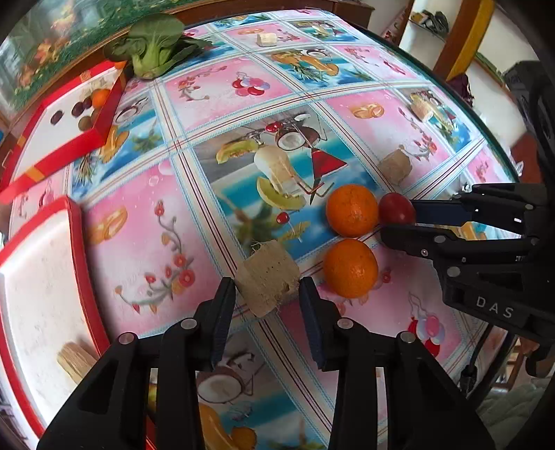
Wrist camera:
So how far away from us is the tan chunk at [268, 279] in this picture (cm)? Roughly 10.8 cm.
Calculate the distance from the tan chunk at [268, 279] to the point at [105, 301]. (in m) Roughly 0.133 m.
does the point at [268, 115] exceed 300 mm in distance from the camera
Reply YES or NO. NO.
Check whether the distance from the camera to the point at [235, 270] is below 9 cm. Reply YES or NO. NO.
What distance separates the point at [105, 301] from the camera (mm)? Roughly 119 mm.
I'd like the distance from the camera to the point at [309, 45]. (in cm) Roughly 26.8 cm.
